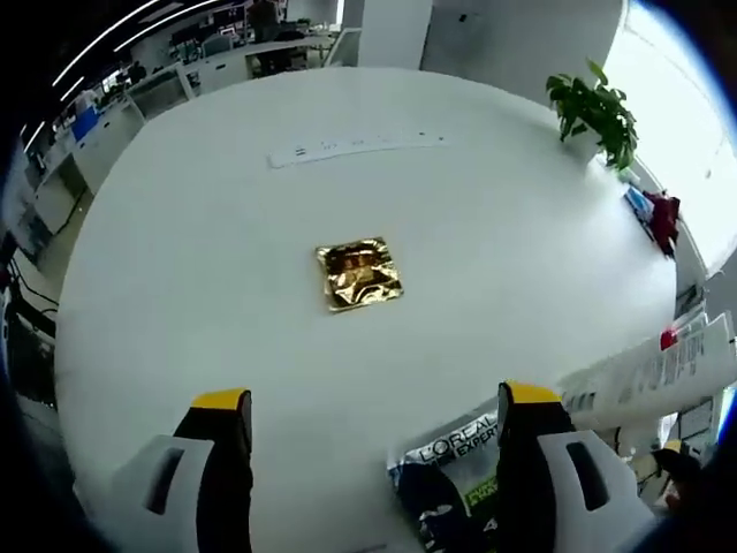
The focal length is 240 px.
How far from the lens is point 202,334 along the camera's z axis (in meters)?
0.162

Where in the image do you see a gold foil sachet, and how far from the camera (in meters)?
[358,274], 0.205 meters

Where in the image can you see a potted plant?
[597, 110]

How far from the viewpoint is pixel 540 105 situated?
2.803ft

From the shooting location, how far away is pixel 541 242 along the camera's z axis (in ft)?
0.841

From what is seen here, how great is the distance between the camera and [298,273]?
20.0 centimetres

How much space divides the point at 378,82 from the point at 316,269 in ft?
1.964

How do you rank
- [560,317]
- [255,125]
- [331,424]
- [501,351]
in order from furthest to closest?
[255,125]
[560,317]
[501,351]
[331,424]

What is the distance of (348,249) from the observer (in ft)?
0.713

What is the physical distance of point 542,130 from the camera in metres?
0.542

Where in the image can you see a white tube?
[656, 371]

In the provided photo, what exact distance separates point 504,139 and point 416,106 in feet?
0.662

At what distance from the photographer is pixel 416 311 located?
194 millimetres

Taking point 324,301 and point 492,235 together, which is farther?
point 492,235

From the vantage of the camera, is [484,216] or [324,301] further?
[484,216]

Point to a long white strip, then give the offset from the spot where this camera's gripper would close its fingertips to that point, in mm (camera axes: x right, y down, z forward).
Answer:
(357,148), offset (-20, -227, 179)

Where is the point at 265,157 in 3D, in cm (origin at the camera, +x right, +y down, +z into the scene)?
(-14.8, -16.2, 28.1)

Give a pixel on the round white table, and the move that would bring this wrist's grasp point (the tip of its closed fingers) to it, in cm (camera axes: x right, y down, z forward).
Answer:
[173, 265], offset (-20.4, -6.2, 6.4)

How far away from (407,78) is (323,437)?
84.0 centimetres

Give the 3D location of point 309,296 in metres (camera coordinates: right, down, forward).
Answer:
(-0.052, 0.016, 0.191)

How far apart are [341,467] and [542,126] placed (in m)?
1.005

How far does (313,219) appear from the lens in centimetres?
23.2
